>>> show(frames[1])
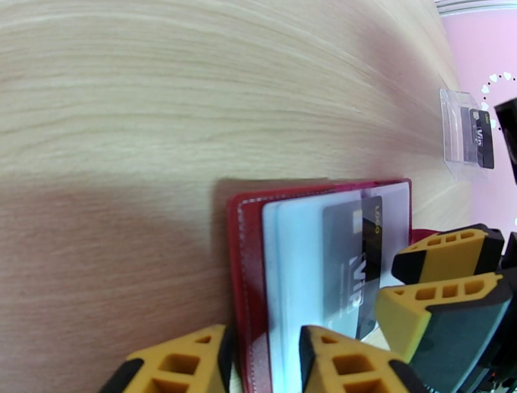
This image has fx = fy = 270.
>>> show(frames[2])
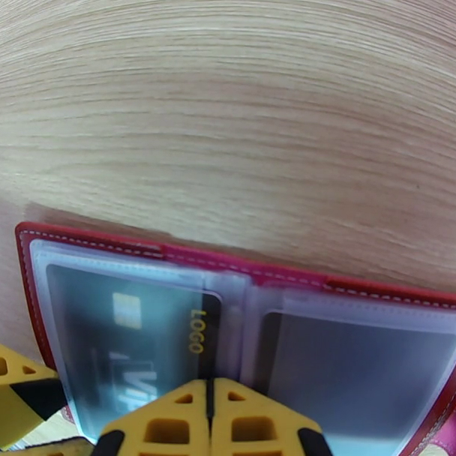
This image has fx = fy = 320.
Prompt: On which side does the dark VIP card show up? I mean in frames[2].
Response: left

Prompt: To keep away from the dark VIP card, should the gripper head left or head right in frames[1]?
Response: left

